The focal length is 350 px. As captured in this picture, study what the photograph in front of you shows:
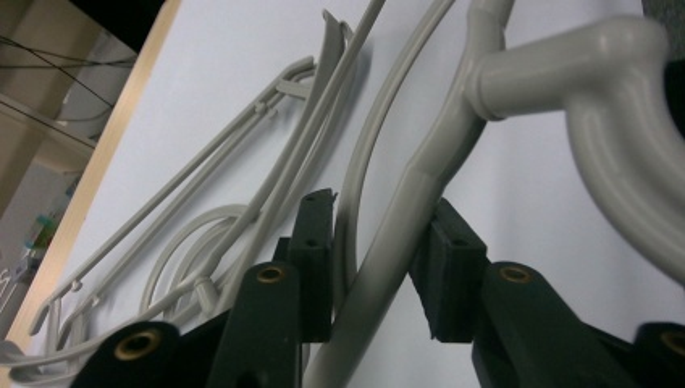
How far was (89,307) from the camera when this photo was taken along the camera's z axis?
0.310 m

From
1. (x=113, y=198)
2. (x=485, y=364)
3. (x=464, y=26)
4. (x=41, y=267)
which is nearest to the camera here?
(x=485, y=364)

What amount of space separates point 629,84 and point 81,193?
0.541 metres

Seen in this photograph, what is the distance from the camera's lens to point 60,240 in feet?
1.392

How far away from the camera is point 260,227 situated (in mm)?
261

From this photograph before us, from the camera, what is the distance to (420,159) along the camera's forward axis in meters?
0.083

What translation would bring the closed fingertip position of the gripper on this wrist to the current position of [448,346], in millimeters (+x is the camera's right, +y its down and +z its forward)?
(47, 74, 73)

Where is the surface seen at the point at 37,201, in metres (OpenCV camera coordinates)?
(-1.479, 0.035, 1.685)

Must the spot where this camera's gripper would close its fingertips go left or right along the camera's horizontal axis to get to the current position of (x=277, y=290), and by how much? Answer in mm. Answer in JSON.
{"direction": "left", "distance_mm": 22}

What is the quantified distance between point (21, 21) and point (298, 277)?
170.2cm

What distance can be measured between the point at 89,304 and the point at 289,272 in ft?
1.082

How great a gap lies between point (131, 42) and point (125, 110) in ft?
3.240

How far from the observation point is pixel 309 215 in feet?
0.310

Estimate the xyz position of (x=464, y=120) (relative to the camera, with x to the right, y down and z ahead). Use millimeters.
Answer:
(26, -16, 75)

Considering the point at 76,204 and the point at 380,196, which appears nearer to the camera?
the point at 380,196

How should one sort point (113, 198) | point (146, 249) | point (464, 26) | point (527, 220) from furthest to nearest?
point (113, 198)
point (146, 249)
point (464, 26)
point (527, 220)

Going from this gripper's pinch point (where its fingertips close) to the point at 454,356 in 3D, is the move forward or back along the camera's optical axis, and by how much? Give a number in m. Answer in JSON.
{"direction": "forward", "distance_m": 0.071}

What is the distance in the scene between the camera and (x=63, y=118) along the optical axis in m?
1.348

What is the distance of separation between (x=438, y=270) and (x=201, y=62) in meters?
0.417

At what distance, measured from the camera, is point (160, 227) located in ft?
1.029

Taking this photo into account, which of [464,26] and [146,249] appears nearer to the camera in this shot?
[464,26]

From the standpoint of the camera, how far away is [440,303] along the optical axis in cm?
7.7

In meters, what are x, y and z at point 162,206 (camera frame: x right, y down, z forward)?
(-0.174, 0.012, 0.337)

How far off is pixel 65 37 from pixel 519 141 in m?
1.706

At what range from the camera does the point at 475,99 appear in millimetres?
69

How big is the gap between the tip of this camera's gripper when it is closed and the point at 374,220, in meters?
0.123
